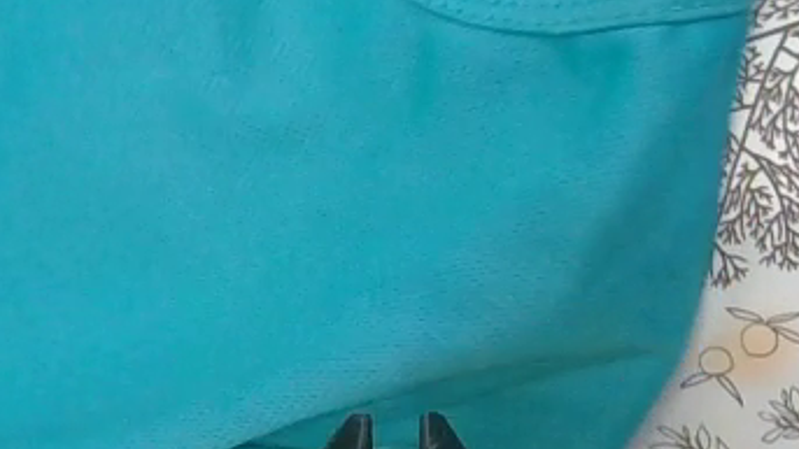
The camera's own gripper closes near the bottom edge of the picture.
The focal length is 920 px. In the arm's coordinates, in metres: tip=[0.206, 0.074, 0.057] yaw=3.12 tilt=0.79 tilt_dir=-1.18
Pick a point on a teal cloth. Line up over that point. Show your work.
Teal cloth: at (145, 110)
Where the gripper would land: (457, 391)
Gap right in the image: about -0.079 m
Gap up in the image: about 0.056 m
Image right, in the arm's axes = (cos(yaw), sin(yaw)) = (cos(3.12), sin(3.12)) = (-1.000, 0.022)
Image up, in the arm's axes = (-sin(yaw), cos(yaw)) = (-0.022, -1.000)
Move = gap right * image right + gap up * image up = -0.079 * (-1.000, 0.022) + 0.056 * (-0.022, -1.000) = (0.078, -0.058) m
New position = tip + move = (0.206, 0.074) + (0.078, -0.058) = (0.284, 0.016) m
Length of the move = sqrt(0.078^2 + (-0.058)^2) = 0.097 m
Lined up before moving (within 0.02 m)? 0.097 >= 0.02, so no
